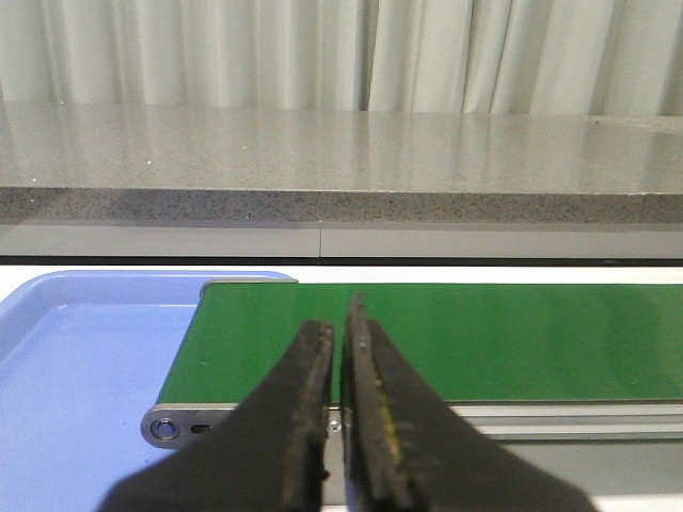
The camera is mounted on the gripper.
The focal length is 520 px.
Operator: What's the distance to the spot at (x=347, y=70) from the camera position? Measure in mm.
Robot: 1159 millimeters
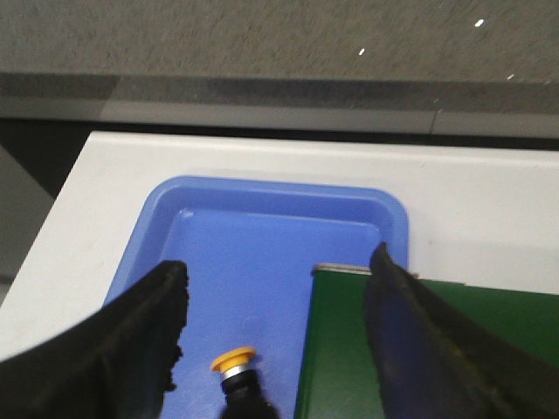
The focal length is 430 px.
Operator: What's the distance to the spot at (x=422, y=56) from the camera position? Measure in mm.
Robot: 411 millimeters
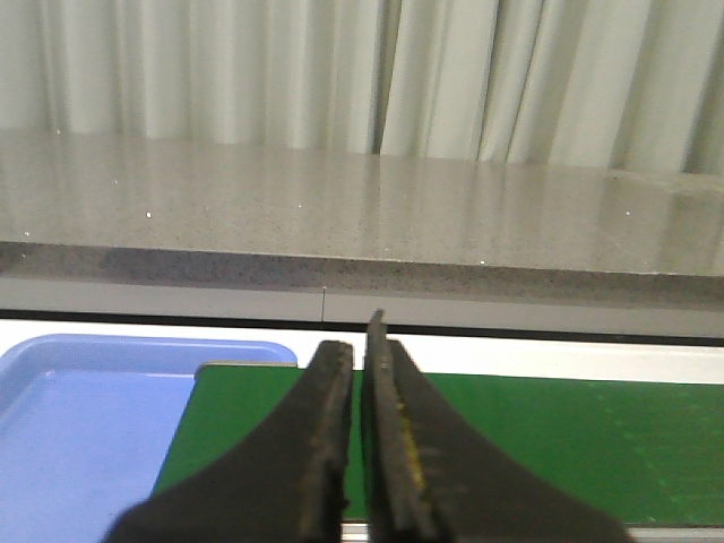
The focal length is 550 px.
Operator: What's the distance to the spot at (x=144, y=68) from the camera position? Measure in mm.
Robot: 1127 millimeters
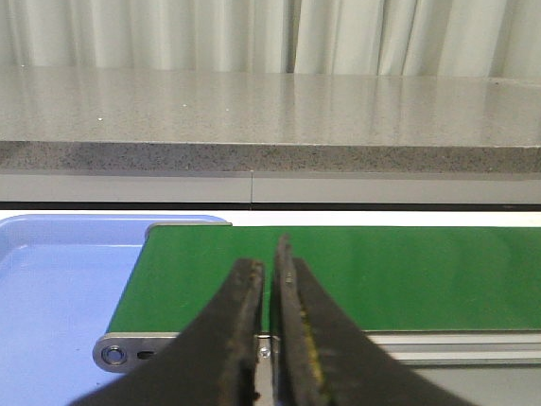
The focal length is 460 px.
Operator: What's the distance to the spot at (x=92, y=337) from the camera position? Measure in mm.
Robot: 393 millimeters
